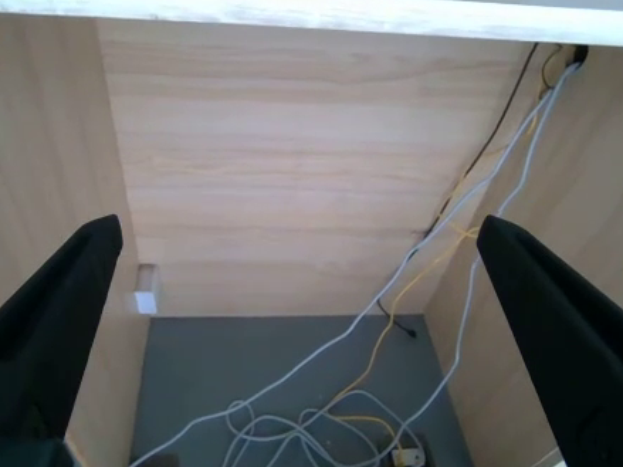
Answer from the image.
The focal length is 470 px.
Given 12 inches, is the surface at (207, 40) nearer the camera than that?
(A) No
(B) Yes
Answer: (A)
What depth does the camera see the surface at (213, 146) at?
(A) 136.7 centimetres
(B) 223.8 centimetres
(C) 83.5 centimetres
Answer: (C)
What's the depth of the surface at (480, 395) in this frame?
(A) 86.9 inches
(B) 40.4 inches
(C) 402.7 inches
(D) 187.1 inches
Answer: (B)
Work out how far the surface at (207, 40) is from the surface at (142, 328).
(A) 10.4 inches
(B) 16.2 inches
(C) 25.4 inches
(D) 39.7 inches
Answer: (C)
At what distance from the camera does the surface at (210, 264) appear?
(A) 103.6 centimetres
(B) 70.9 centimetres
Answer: (A)
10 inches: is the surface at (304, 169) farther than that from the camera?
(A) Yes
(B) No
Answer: (A)
